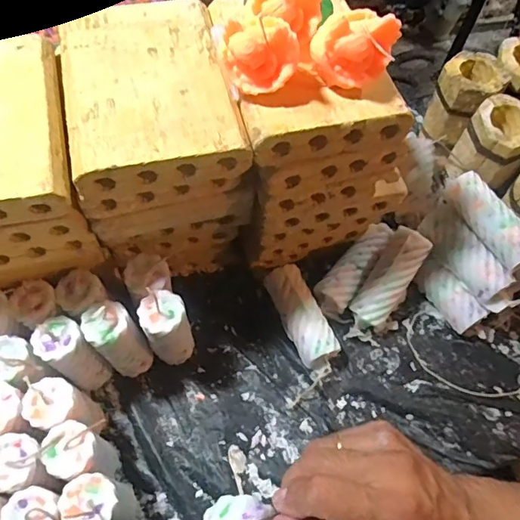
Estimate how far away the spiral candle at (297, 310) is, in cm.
66.1
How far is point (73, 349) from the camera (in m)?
0.55
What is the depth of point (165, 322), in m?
0.58
